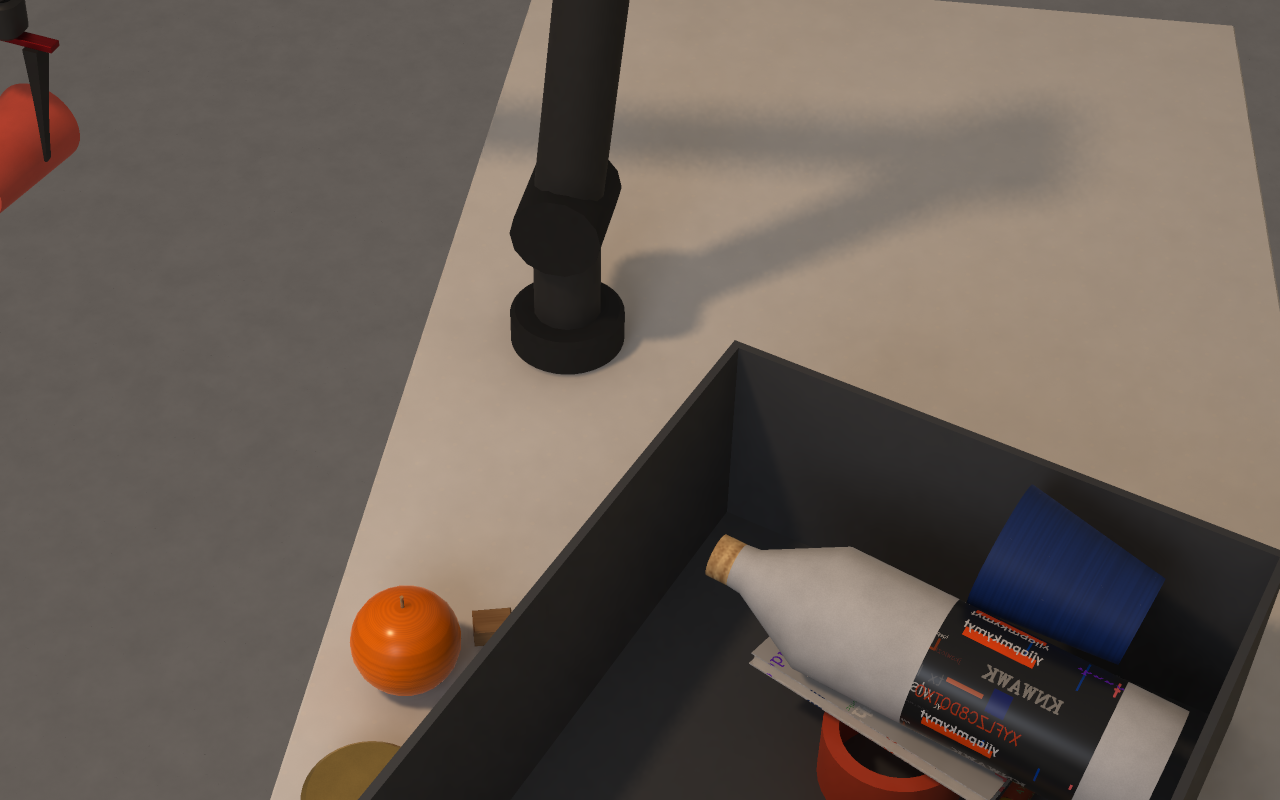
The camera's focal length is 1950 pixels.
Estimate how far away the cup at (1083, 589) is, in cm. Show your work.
Actual size ≈ 10.1 cm
Edge pixels: (996, 541), (1141, 622)
Size in pixels = √((1141 - 996)² + (622 - 541)²) = 166 px
Depth = focal length × actual size / size in pixels = 1950 × 10.1 / 166 = 118.6 cm
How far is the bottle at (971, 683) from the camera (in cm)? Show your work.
Actual size ≈ 31.1 cm
Edge pixels: (710, 556), (1159, 775)
Size in pixels = √((1159 - 710)² + (775 - 556)²) = 500 px
Depth = focal length × actual size / size in pixels = 1950 × 31.1 / 500 = 121.3 cm
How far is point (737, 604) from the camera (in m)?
1.418
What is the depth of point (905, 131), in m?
1.858
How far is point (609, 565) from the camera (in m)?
1.297
